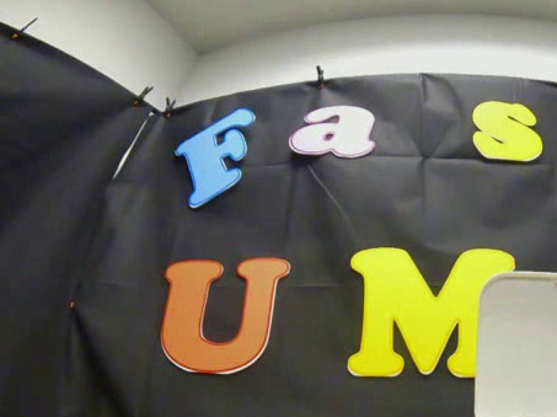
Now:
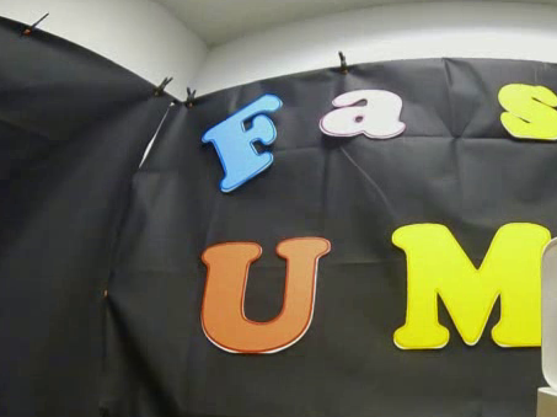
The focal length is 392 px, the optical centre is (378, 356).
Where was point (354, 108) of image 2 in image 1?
[326, 125]
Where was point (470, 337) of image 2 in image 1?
[425, 366]
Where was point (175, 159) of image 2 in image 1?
[148, 171]
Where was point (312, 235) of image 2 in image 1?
[274, 256]
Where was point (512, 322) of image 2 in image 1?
[468, 353]
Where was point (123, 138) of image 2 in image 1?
[100, 148]
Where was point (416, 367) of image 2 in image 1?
[369, 394]
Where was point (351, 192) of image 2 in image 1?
[314, 212]
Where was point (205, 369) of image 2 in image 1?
[163, 386]
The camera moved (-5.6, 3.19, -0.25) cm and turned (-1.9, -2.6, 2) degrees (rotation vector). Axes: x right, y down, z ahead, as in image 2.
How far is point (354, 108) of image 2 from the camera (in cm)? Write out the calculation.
Match in image 1: (326, 125)
Lens distortion: too large to triangulate
Depth ≈ 82.0 cm
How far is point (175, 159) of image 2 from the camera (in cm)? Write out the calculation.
Match in image 1: (148, 171)
Lens distortion: too large to triangulate
Depth ≈ 82.8 cm
